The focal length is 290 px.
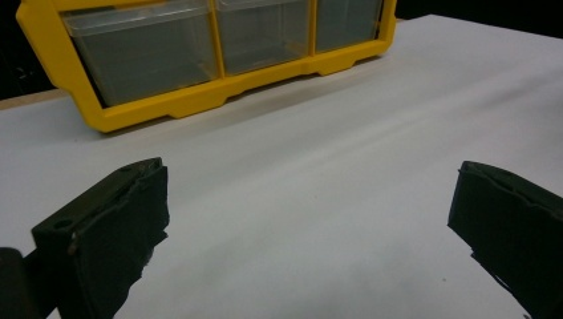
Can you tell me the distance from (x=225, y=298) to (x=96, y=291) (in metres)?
0.100

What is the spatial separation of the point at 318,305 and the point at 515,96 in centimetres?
33.0

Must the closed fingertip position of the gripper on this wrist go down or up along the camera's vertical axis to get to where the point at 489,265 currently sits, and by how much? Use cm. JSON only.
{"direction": "down", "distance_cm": 1.8}

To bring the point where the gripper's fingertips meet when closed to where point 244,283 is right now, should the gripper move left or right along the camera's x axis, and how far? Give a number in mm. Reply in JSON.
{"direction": "left", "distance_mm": 29}

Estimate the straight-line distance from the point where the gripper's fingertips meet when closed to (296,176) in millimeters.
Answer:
111

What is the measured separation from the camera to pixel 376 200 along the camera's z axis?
0.202 meters

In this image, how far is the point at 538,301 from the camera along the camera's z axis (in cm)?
5.9

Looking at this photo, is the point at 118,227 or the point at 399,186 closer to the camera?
the point at 118,227

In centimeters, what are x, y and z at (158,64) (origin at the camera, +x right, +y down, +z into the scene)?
(-11.7, -9.1, 27.3)

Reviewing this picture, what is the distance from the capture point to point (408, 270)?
0.160 meters

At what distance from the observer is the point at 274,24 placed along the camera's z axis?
31.3 cm

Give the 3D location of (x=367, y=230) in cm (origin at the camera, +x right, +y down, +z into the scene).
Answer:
(5.4, 4.5, 18.2)

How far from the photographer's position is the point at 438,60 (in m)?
0.410

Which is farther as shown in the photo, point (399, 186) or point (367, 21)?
point (367, 21)

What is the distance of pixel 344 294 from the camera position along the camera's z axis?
15.0 centimetres

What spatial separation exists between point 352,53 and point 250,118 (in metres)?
0.182

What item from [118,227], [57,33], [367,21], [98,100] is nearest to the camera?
[118,227]

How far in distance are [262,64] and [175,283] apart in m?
0.251

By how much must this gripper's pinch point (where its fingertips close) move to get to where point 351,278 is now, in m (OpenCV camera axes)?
(0.029, 0.057, 0.044)

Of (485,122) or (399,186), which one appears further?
(485,122)

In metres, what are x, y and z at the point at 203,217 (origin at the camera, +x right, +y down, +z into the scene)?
(-0.052, 0.039, 0.194)

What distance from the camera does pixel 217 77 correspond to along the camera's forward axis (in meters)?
0.310

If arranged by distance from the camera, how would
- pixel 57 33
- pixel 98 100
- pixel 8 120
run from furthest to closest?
pixel 8 120 > pixel 98 100 > pixel 57 33

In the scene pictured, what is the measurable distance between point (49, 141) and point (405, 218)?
316mm

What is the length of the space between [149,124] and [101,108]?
0.045 m

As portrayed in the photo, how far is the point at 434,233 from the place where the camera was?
7.05 inches

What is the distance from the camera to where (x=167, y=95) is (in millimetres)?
286
